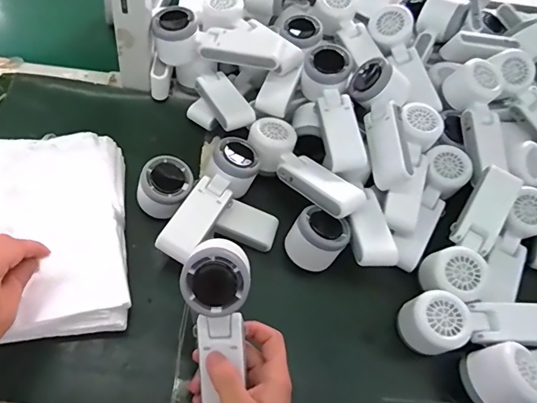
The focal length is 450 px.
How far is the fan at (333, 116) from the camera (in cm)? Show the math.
Opposite edges: (322, 42), (343, 173)
Actual size ~ 15.7 cm
Apparent size = sqrt((343 - 322)**2 + (173 - 42)**2) = 133 px
Distance = focal length * actual size / apparent size = 450 * 15.7 / 133 = 53.1 cm
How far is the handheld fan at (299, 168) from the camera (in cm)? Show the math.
Opposite edges: (251, 124), (351, 214)
Actual size ~ 15.8 cm
Apparent size = sqrt((351 - 251)**2 + (214 - 124)**2) = 135 px
Distance = focal length * actual size / apparent size = 450 * 15.8 / 135 = 52.7 cm
